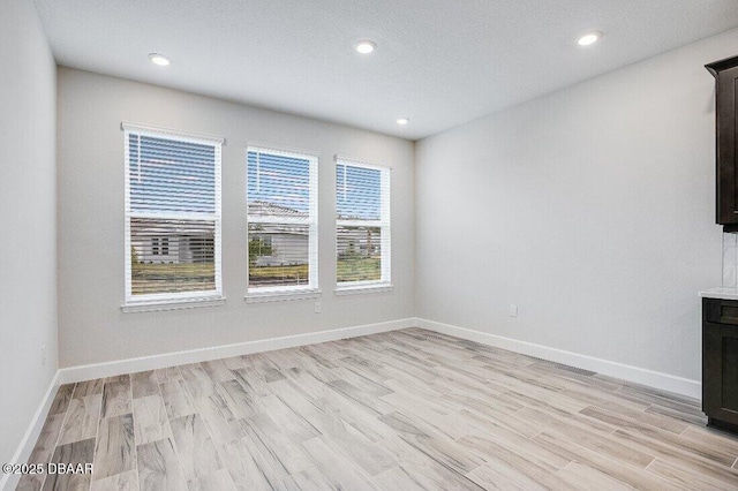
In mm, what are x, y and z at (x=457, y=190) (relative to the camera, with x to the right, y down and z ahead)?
(1152, -715, 4984)

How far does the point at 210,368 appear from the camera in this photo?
3688 mm

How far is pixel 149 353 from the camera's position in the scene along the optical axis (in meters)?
3.65

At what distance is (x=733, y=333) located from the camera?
2.35 metres

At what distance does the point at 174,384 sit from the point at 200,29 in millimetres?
2826

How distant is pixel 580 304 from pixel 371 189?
291 cm

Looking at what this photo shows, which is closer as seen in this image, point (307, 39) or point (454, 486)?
point (454, 486)

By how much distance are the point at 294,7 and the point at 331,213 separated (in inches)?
102

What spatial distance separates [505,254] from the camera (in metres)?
4.38

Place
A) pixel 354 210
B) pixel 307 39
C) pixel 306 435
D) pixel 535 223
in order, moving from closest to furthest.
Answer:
pixel 306 435 < pixel 307 39 < pixel 535 223 < pixel 354 210

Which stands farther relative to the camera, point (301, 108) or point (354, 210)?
point (354, 210)

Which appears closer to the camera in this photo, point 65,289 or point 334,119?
point 65,289

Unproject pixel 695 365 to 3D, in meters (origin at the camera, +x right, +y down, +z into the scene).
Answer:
(2.50, 0.92, 2.92)

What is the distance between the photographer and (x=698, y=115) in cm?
293

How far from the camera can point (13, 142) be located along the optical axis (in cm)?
200

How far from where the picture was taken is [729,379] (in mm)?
2365

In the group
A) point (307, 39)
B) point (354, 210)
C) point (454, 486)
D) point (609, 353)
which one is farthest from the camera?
point (354, 210)

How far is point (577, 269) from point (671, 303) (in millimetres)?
794

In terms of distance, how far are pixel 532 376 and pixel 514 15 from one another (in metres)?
2.90

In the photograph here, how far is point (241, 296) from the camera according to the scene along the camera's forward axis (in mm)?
4164

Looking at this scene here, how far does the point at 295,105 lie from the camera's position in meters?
4.25

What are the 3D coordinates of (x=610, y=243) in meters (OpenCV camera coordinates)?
(2.17, -0.02, 3.43)

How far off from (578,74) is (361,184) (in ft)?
9.00
